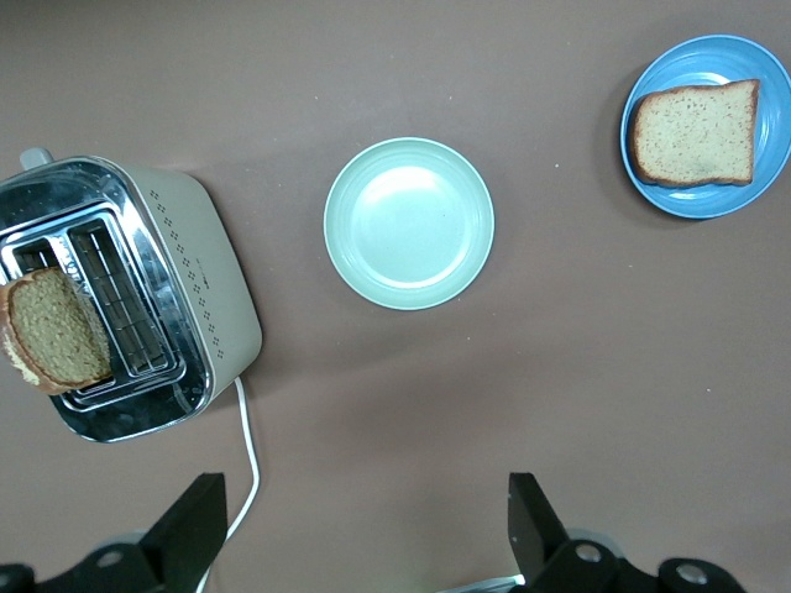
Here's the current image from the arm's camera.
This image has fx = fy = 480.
Judging by the camera image, is 'the gripper is not to the left of the bread at (53, 339)' false or true?

true

Annotating this image, I draw a line starting at the bread at (53, 339) and ending at the gripper. Does it head left or right?

right

